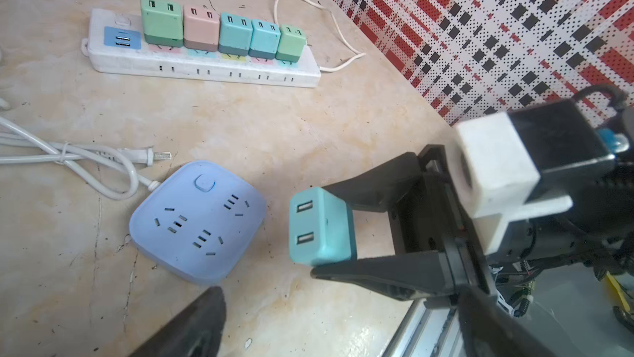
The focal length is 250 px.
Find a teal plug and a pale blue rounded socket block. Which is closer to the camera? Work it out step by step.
Teal plug: at (235, 28), depth ≈ 33.7 cm
Pale blue rounded socket block: at (323, 235), depth ≈ 14.0 cm
Depths: 14.0 < 33.7
Answer: pale blue rounded socket block
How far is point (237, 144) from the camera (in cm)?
32.8
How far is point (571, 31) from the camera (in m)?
0.481
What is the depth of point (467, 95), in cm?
64.1
